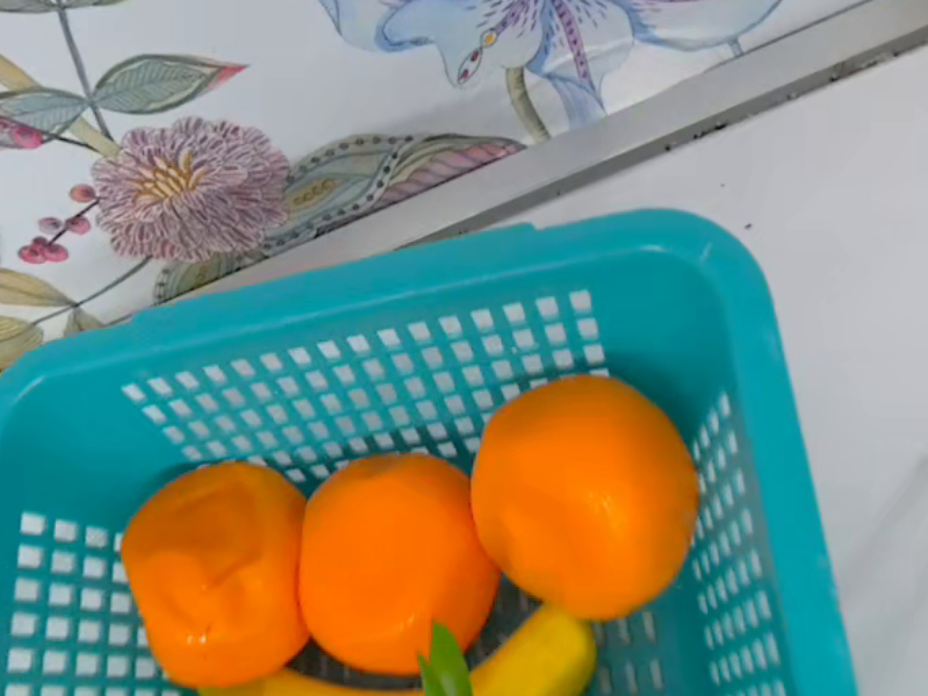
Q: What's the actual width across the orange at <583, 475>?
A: 7.1 centimeters
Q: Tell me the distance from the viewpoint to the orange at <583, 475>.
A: 27.6 centimeters
